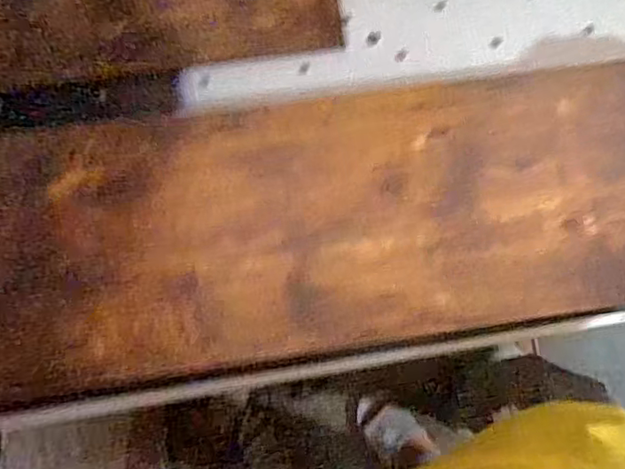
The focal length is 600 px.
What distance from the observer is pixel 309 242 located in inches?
19.54

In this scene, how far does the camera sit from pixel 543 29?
1.933ft

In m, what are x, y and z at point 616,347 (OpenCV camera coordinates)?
(0.729, 0.270, 1.342)

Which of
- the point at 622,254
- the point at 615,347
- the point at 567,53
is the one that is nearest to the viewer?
the point at 622,254

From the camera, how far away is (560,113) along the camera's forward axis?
0.49 meters

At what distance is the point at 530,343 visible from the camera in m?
1.35

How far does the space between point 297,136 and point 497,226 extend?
186 millimetres

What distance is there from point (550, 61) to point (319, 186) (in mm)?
287

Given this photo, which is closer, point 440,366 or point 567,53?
point 567,53

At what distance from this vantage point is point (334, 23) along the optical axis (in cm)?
60.6

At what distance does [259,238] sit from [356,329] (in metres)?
0.11

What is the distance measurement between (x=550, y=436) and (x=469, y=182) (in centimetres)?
26.8

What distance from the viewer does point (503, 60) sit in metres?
0.59

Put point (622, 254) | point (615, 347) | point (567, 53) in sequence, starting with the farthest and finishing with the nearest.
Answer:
1. point (615, 347)
2. point (567, 53)
3. point (622, 254)

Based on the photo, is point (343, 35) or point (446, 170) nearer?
point (446, 170)

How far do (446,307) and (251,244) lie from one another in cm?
16.7

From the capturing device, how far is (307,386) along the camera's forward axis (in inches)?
55.46

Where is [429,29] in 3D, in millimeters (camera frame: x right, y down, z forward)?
(124, -213, 603)

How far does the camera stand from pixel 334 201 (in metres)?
0.50

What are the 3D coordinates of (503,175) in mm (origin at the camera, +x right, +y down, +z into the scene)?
(166, -51, 493)

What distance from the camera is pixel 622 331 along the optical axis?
133.3cm

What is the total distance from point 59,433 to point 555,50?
33.20 inches

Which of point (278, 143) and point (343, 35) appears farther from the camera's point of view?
point (343, 35)
